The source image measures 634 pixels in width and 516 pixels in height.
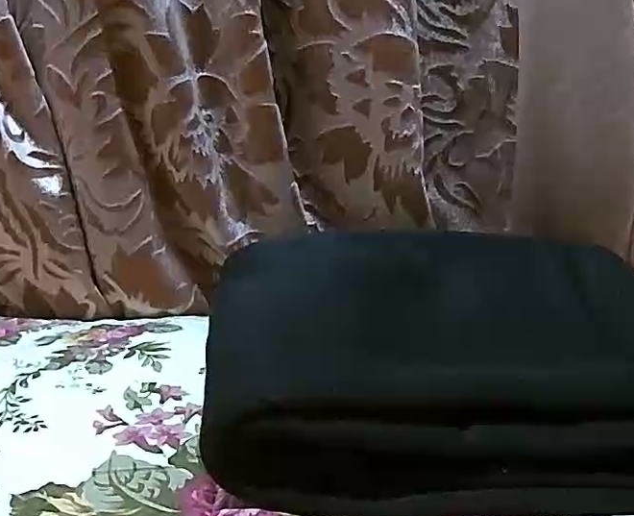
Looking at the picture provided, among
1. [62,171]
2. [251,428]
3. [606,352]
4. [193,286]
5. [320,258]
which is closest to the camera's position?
[251,428]

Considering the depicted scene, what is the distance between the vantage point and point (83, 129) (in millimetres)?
408

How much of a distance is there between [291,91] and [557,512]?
1.121 ft

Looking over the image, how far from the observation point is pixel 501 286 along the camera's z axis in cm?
35.2

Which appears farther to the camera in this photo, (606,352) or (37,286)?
(37,286)

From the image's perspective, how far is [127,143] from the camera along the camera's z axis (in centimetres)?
42.2

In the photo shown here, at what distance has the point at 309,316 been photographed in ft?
1.04

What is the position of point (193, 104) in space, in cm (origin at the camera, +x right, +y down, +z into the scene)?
(-8.7, -11.6, 41.9)

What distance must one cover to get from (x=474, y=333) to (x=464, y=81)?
0.26m

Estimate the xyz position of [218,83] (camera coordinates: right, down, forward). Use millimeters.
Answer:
(-69, -131, 420)

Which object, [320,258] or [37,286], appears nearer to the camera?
[320,258]

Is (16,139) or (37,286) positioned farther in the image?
(37,286)

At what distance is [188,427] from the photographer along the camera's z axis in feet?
1.00

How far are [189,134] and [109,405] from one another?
8.24 inches

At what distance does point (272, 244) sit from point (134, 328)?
121 mm

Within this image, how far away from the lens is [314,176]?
47.6cm

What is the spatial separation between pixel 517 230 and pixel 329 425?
275 mm

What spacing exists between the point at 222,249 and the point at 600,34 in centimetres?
33.7

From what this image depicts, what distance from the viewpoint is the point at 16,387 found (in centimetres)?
33.7

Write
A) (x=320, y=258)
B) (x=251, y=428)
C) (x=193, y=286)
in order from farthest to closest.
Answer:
1. (x=193, y=286)
2. (x=320, y=258)
3. (x=251, y=428)

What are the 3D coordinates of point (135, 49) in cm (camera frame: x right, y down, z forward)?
(-12.3, -15.5, 39.2)

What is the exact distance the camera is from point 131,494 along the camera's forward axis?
0.812 ft

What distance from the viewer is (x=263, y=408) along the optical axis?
0.25m
